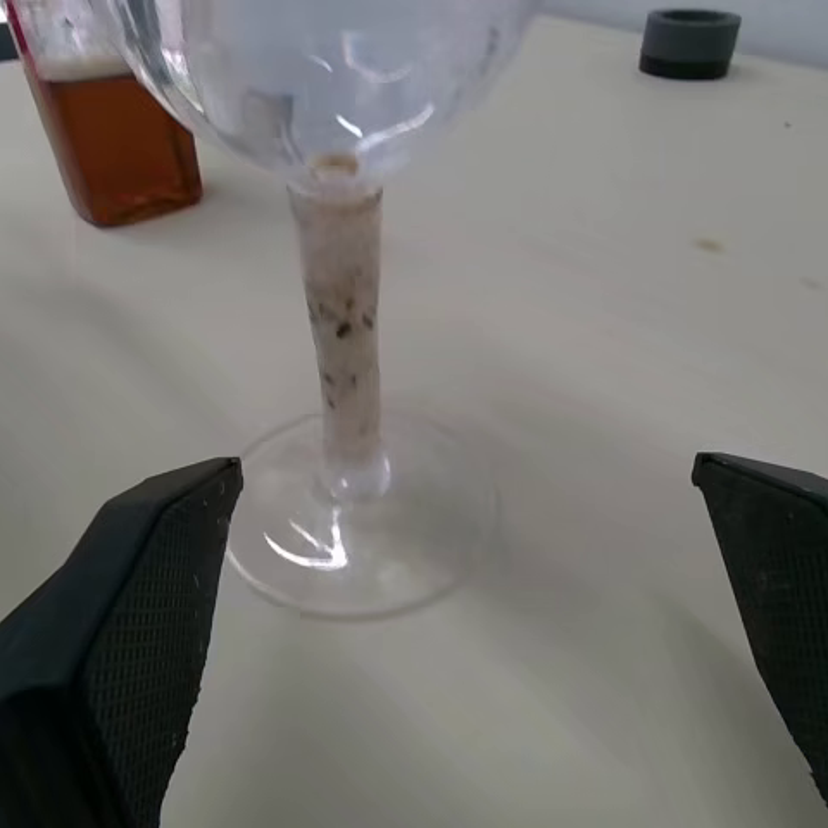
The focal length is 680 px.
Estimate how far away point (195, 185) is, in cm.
32.1
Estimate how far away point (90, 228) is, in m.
0.311
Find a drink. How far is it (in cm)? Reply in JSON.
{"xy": [125, 156], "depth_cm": 29.2}
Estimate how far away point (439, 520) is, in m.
0.164
